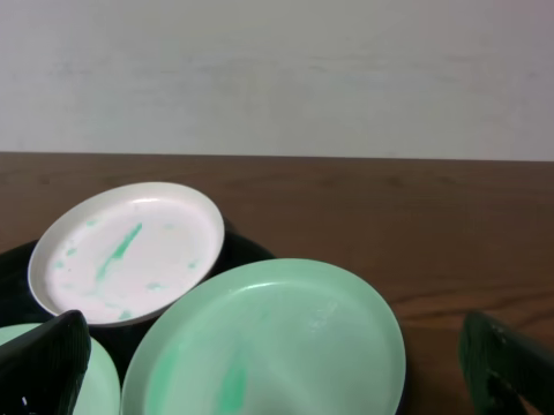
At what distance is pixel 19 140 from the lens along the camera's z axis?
0.66 metres

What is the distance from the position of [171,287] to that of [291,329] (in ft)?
0.38

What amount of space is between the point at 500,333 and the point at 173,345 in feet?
0.82

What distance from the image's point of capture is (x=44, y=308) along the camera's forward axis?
32.4 centimetres

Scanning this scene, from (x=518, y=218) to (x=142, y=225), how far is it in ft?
1.41

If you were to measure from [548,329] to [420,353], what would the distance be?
11.0cm

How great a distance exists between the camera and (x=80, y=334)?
9.0 cm

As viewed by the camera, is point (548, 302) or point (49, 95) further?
point (49, 95)

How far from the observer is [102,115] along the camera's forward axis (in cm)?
61.8

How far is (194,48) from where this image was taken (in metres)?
0.55

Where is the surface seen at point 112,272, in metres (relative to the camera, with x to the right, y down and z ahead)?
(-0.156, 0.062, 0.351)

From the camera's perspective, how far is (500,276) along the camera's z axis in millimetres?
358

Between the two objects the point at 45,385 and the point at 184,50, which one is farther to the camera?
the point at 184,50

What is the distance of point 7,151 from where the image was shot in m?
0.67

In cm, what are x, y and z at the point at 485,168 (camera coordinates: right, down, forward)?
(30.6, -5.7, 55.4)

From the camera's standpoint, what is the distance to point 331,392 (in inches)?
9.80

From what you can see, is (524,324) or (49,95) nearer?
(524,324)

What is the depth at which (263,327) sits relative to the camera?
0.961ft

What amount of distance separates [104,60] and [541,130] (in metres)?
0.67

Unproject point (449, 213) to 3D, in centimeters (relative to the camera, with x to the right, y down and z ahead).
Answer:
(20.8, 0.8, 45.5)

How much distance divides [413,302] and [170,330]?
0.21 meters

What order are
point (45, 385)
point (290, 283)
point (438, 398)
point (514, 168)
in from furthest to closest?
point (514, 168) > point (290, 283) > point (438, 398) > point (45, 385)

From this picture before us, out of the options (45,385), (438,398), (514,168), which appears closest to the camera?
(45,385)
